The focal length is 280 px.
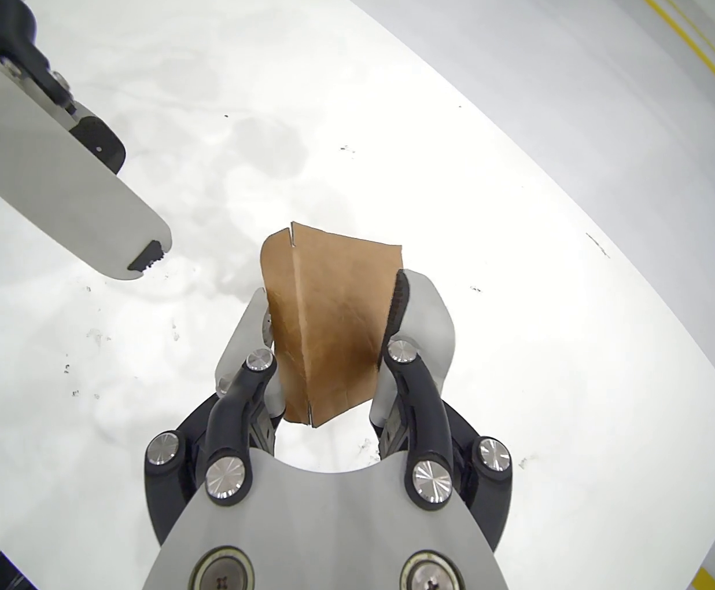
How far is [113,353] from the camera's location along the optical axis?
208 millimetres

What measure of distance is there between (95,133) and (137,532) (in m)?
0.281

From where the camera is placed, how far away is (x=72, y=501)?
0.625 feet

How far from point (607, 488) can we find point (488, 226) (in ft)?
0.933

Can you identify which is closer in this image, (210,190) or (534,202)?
(210,190)

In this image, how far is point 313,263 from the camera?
5.17 inches

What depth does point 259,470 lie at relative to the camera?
6.1 centimetres

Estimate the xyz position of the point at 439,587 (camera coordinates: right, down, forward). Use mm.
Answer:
(14, 50, 46)

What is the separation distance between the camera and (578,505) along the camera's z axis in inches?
10.09

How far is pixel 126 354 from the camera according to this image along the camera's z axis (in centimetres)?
21.0

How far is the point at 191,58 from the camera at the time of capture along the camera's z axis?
242 millimetres

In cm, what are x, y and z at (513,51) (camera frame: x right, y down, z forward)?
(70.4, -108.9, 116.4)

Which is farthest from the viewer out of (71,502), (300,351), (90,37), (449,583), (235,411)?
(90,37)

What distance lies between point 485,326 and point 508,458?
20.4 cm

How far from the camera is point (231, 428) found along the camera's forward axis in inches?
2.65

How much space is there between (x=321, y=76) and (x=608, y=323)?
1.254ft

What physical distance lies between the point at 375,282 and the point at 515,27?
176.6cm

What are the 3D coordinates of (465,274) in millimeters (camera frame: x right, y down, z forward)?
(98, -19, 263)

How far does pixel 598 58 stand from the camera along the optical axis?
125.0cm

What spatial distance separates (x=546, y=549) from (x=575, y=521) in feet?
0.126

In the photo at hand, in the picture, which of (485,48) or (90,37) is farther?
(485,48)

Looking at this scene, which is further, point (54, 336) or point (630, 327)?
point (630, 327)

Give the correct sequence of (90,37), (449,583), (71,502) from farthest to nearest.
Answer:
(90,37) → (71,502) → (449,583)
